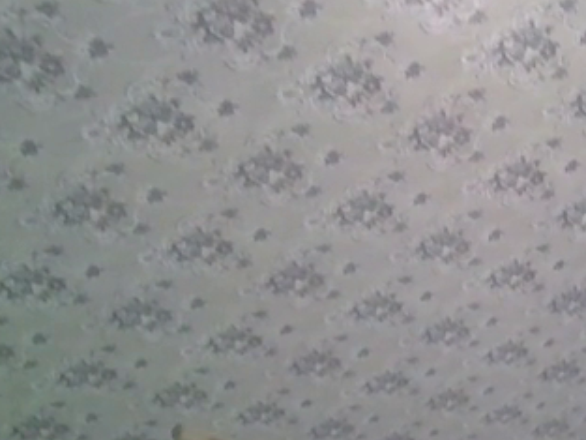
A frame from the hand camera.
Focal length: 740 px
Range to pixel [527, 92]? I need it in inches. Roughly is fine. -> 21 in.
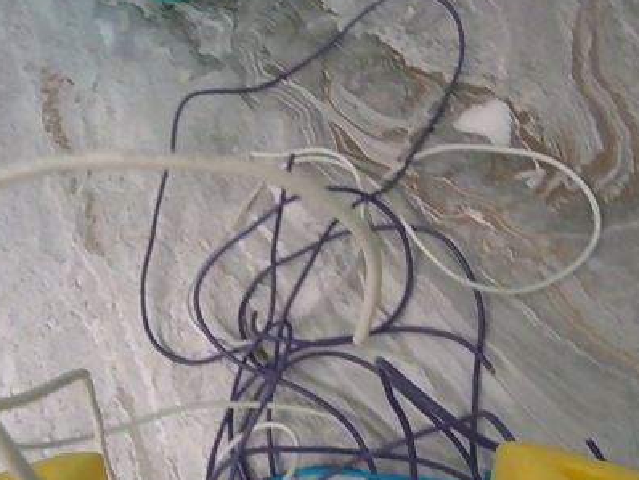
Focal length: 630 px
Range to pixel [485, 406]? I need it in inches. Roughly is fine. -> 8 in.
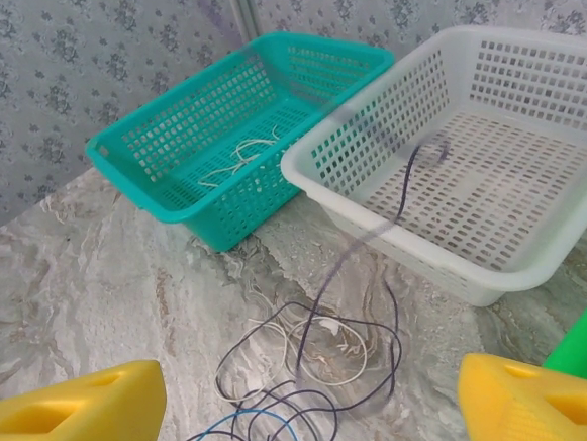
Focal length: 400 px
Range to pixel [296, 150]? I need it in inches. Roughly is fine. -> 16 in.
